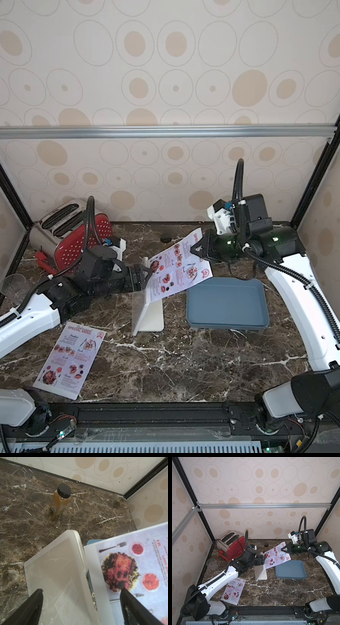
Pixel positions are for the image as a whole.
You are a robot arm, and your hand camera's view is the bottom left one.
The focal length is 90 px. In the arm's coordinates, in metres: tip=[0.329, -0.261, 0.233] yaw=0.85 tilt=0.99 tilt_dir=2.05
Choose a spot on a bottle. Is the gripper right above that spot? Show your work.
Bottle: at (61, 499)
Where the gripper would land: (44, 588)
Offset right in the picture ≈ 0.001 m
Offset up in the picture ≈ 0.240 m
Picture right, in the arm's axes = (cos(yaw), sin(yaw)) = (cos(0.85), sin(0.85)) = (0.660, 0.751)
Picture up, in the arm's axes = (-sin(yaw), cos(yaw)) = (-0.751, 0.660)
Move = offset right × picture right + offset up × picture up = 0.001 × (0.660, 0.751) + 0.240 × (-0.751, 0.660) = (-0.180, 0.159) m
Goal = tip + move = (0.329, -0.261) + (-0.180, 0.159) = (0.149, -0.102) m
Distance to move = √((-0.180)² + 0.159²) = 0.240 m
Lined up (within 0.02 m)? 0.240 ≥ 0.02, so no
